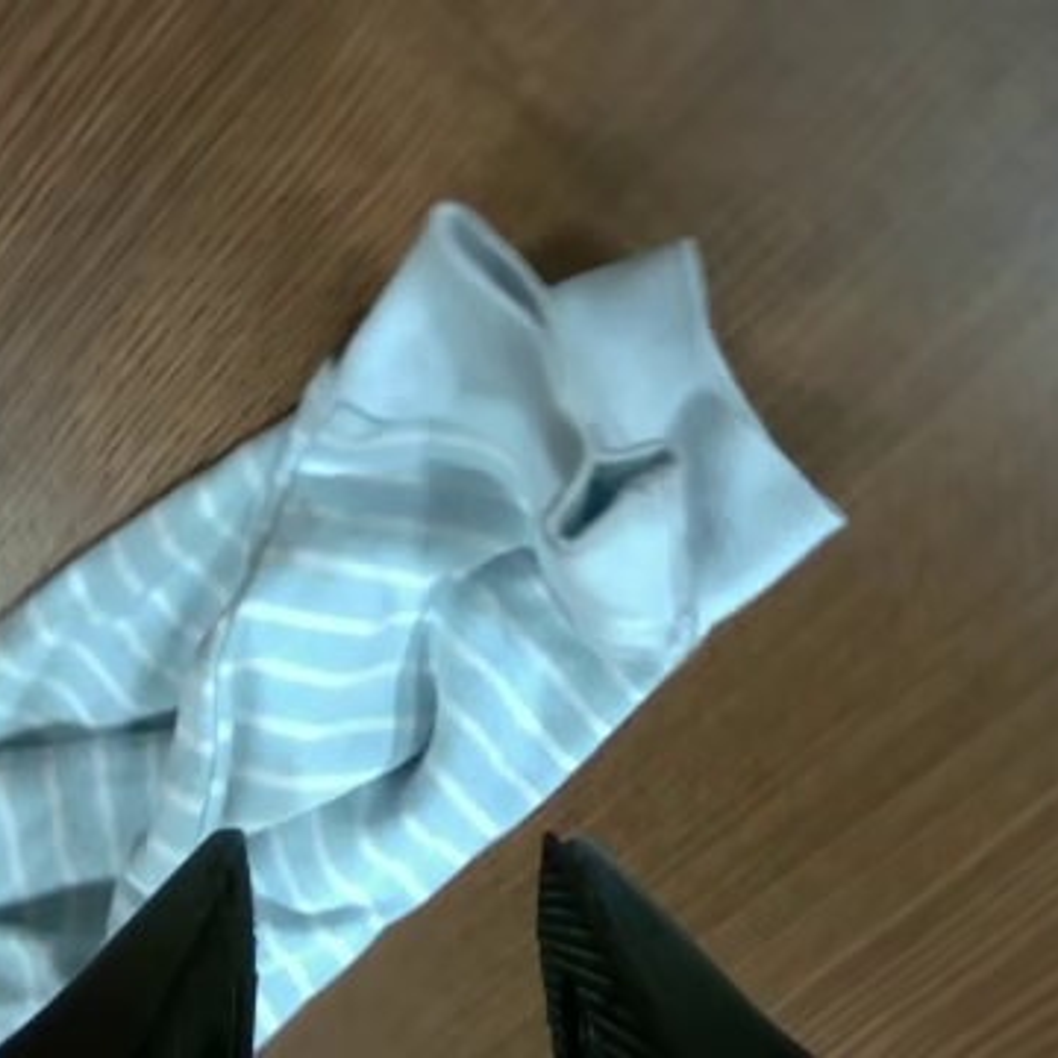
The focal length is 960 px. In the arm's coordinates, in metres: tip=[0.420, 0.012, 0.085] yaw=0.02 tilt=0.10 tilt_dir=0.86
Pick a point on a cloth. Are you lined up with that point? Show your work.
Cloth: at (327, 665)
Where the gripper would land: (391, 573)
Gap right in the picture ≈ -0.012 m
Gap up in the picture ≈ -0.015 m
Picture right, in the arm's axes = (cos(yaw), sin(yaw)) = (cos(0.02), sin(0.02)) = (1.000, 0.020)
Picture up, in the arm's axes = (-sin(yaw), cos(yaw)) = (-0.020, 1.000)
Move = gap right × picture right + gap up × picture up = -0.012 × (1.000, 0.020) + (-0.015) × (-0.020, 1.000) = (-0.012, -0.015) m
New position = tip + move = (0.420, 0.012) + (-0.012, -0.015) = (0.408, -0.003) m
Length of the move = √((-0.012)² + (-0.015)²) = 0.019 m
Lined up (within 0.02 m)? 0.019 < 0.02, so yes
